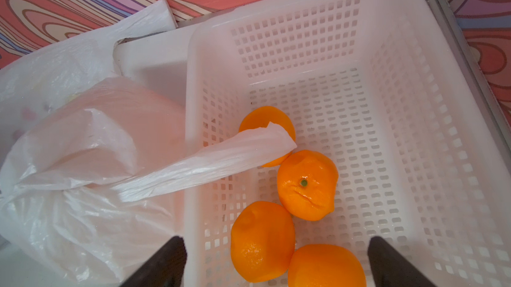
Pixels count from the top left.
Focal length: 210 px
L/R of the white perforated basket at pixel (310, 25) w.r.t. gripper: right
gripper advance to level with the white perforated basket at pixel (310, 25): 0.240 m
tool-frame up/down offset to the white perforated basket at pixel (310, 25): up: 0.082 m
